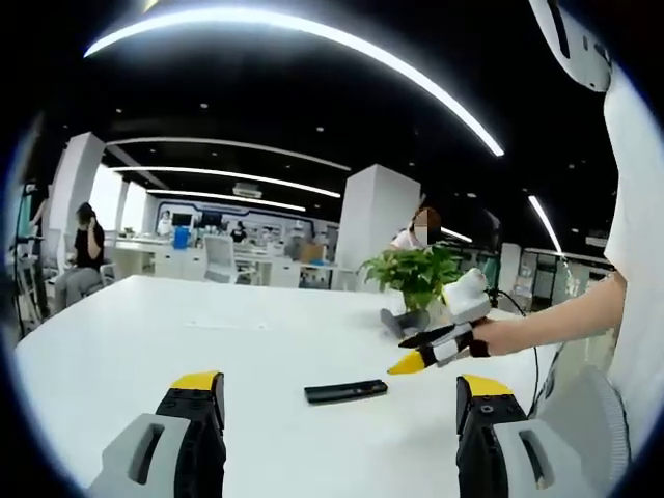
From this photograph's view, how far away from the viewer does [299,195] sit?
5128 mm

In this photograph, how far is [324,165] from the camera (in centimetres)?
357.3

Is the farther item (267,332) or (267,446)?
(267,332)

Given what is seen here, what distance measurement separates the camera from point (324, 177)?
13.752ft

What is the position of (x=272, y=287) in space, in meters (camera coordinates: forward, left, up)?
(1.104, 0.374, -0.104)

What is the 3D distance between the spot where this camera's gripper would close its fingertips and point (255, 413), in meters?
0.240

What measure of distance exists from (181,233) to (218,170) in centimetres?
205.2

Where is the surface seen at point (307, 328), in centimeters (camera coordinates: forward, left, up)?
(64.1, 10.9, -18.2)

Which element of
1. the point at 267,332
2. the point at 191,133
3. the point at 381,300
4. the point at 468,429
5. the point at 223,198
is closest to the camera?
the point at 468,429

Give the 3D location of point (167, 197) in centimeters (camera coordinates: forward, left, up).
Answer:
(405.3, 451.3, 180.3)

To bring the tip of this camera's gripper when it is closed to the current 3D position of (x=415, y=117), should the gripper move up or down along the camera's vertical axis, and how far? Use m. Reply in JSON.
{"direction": "up", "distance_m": 1.634}

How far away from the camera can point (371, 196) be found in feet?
10.074

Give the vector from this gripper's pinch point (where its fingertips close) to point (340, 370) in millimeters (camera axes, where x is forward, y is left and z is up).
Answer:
(300, 4, -164)

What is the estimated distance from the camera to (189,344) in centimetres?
37.6

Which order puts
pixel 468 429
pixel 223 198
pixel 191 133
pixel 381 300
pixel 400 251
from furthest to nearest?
pixel 223 198 → pixel 191 133 → pixel 381 300 → pixel 400 251 → pixel 468 429

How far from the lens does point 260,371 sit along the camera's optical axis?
1.194 feet

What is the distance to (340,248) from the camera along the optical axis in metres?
3.684

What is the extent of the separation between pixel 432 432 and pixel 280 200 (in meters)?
5.529

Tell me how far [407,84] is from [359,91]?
1.553 ft

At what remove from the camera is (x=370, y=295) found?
131.8 cm

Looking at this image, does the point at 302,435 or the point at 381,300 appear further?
the point at 381,300

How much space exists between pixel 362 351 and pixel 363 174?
3.310 metres

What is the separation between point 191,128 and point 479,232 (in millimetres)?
3852

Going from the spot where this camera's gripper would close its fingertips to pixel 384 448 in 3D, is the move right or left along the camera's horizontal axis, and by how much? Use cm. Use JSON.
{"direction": "right", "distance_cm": 5.6}

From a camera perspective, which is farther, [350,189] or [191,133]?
[350,189]

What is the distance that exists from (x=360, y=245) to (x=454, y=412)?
9.727 feet

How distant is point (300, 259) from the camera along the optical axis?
2.996m
